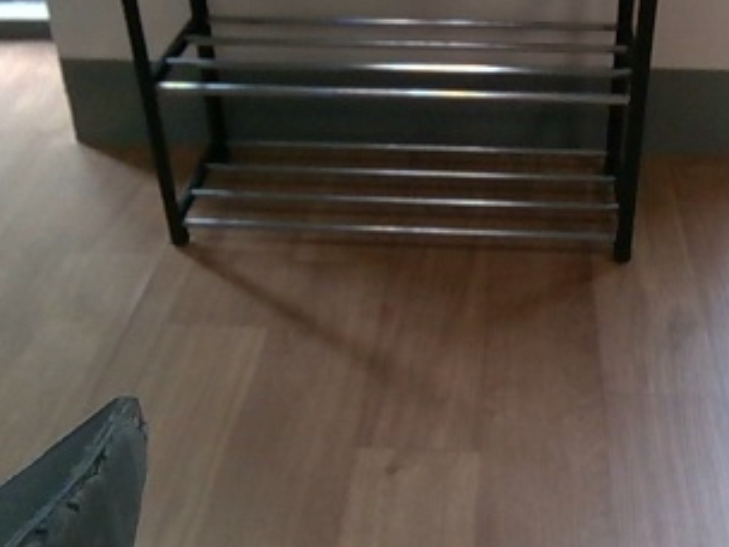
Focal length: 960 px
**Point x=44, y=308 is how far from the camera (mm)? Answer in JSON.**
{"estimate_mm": 988}

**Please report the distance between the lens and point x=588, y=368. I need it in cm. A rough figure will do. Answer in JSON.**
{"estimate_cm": 86}

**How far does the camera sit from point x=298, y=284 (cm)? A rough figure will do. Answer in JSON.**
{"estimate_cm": 99}

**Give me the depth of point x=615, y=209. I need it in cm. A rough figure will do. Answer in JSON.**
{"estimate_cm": 106}

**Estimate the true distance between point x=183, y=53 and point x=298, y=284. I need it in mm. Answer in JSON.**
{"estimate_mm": 383}

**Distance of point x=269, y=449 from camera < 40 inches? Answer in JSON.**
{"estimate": true}

